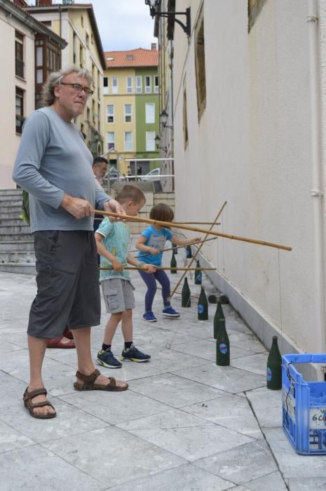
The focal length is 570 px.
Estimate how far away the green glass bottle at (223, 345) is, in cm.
423.8
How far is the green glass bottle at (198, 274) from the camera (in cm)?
870.3
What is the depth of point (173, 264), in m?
10.453
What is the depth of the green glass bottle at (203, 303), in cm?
609.0
